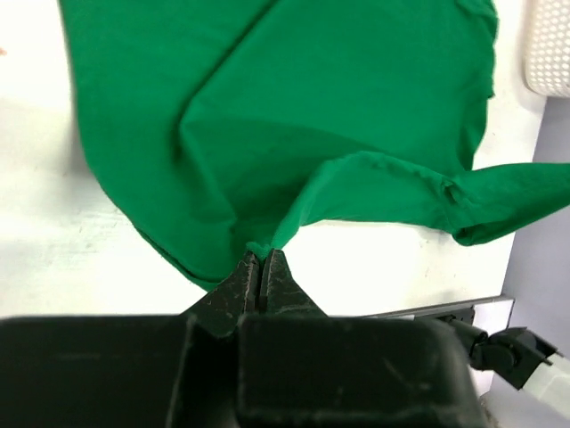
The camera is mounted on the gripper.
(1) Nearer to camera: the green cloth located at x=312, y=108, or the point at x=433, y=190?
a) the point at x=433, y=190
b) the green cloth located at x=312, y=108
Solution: b
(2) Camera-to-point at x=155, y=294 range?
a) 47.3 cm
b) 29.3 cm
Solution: b
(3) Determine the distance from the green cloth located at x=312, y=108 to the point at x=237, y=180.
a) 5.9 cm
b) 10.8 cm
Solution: b
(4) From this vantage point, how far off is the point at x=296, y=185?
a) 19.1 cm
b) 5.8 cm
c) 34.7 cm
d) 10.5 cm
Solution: c
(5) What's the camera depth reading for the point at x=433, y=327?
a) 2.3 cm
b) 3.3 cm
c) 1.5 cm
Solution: b
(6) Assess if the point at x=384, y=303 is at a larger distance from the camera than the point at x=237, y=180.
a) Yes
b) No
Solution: a
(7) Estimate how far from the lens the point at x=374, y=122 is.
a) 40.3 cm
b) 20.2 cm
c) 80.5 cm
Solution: a
